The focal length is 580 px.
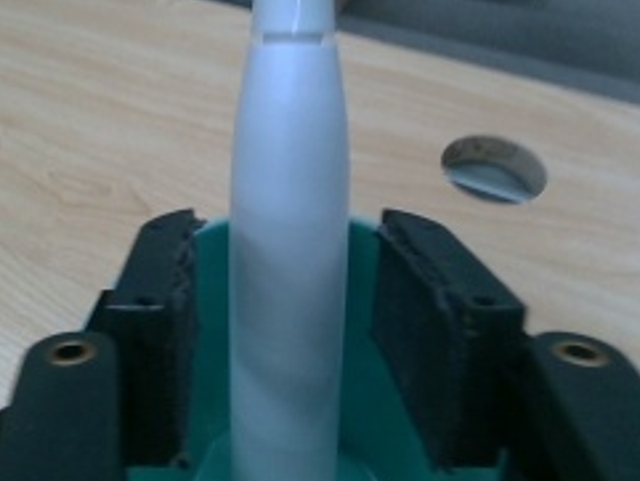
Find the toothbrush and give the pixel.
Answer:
(288,232)

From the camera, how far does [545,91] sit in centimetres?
34.2

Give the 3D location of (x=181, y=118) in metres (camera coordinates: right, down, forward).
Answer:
(-0.076, -0.067, 0.308)

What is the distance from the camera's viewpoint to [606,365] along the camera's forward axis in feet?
0.230

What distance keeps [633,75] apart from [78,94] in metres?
1.366

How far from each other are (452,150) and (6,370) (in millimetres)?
230

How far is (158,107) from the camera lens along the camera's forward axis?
0.312 metres

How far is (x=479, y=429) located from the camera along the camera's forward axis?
76 millimetres

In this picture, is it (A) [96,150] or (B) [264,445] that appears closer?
(B) [264,445]

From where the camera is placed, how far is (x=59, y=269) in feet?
0.777

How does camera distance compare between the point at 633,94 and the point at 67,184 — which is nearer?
the point at 67,184

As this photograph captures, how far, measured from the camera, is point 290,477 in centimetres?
12.6

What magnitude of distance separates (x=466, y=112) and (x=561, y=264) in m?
0.106

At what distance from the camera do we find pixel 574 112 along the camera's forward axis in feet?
1.088

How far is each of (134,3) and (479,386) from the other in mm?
392

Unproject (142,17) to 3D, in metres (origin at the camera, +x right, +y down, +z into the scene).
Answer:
(-0.121, -0.152, 0.374)

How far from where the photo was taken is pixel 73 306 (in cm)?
22.5

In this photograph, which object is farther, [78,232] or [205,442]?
[78,232]
